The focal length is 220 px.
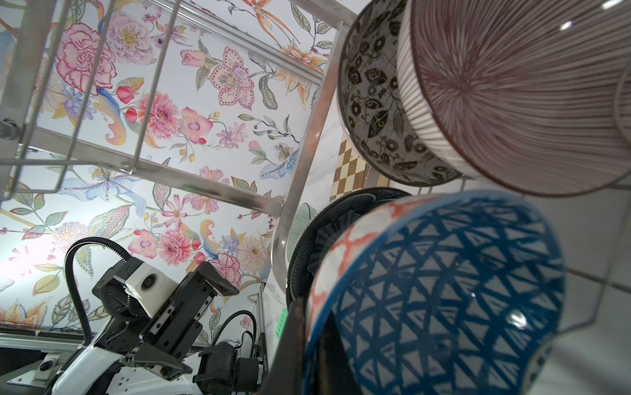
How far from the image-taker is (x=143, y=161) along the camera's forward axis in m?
0.15

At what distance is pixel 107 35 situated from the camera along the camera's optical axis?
618 millimetres

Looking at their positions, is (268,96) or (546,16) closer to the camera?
(546,16)

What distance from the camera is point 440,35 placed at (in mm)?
118

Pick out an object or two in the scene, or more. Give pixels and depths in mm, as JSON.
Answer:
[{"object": "blue-triangle bowl", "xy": [444, 290], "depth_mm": 125}]

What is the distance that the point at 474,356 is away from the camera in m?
0.11

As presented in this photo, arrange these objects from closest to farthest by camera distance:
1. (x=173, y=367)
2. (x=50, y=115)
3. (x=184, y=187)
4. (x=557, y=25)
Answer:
(x=557, y=25) < (x=184, y=187) < (x=173, y=367) < (x=50, y=115)

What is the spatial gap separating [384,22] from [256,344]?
76.6cm

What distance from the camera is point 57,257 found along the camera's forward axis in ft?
2.24

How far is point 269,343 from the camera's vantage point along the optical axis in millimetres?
587

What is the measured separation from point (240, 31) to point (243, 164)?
0.38 m

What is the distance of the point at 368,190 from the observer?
13.5 centimetres

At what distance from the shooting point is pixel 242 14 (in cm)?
58.7

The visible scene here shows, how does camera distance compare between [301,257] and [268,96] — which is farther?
[268,96]

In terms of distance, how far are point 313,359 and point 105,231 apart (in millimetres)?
913

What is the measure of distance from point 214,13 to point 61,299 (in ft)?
3.16

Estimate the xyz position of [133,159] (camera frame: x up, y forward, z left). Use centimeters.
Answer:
(1.8, 15.2, 12.0)

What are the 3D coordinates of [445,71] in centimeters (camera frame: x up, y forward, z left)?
(6.1, 12.5, -7.9)
